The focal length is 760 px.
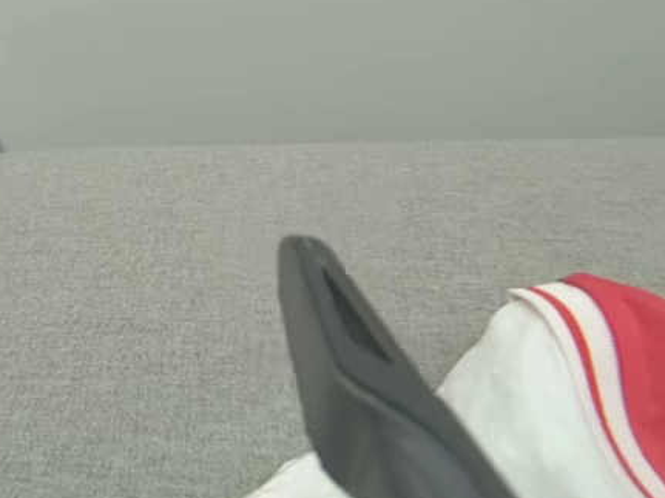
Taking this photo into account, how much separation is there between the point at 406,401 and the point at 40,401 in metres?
0.192

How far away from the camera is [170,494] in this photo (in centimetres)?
21.9

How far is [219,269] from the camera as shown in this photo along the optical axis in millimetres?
302

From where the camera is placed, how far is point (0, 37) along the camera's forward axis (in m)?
0.591

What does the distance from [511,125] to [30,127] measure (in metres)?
0.405

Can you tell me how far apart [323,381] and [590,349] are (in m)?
0.166

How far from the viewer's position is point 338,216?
338mm

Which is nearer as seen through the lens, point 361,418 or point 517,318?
point 361,418

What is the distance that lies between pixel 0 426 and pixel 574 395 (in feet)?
0.560

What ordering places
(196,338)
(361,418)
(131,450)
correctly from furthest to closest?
1. (196,338)
2. (131,450)
3. (361,418)

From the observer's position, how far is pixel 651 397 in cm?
24.1

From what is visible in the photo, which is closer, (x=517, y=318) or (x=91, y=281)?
(x=517, y=318)

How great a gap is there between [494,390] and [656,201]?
161mm

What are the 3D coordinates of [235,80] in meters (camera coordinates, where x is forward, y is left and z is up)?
(0.623, 0.078, 0.140)

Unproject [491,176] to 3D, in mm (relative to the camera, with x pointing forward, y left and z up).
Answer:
(378, -69, 34)

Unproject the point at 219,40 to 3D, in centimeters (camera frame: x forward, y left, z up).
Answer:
(60.0, 8.7, 16.8)

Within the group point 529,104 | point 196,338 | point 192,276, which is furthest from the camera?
point 529,104

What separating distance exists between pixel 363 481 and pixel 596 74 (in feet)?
1.957

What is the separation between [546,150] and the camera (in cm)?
40.7

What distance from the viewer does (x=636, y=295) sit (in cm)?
25.7

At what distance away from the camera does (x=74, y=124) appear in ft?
2.118

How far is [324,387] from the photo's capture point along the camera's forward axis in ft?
0.296
